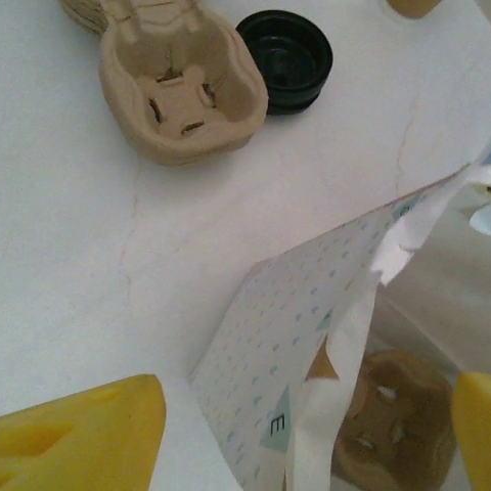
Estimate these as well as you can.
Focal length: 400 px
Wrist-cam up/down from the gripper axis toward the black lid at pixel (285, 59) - up
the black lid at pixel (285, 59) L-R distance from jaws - 1.8cm left
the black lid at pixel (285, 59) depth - 37.0cm
